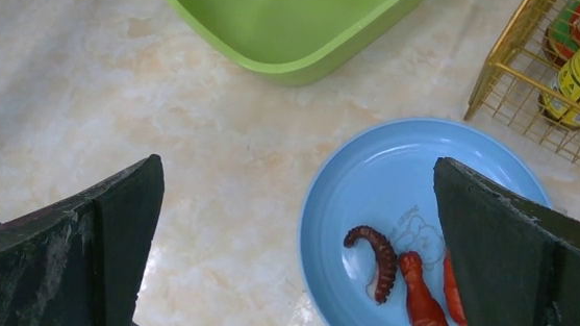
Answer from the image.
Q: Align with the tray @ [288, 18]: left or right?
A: Should be left.
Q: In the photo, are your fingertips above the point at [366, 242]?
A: Yes.
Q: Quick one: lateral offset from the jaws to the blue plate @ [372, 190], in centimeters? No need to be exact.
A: I'd say 6 centimeters to the right.
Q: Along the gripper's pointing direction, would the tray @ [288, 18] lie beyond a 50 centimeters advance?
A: No.
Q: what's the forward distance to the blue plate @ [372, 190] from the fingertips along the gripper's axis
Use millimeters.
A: It's 115 millimeters.
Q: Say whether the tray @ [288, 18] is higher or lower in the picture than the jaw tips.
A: The tray @ [288, 18] is higher in the picture.
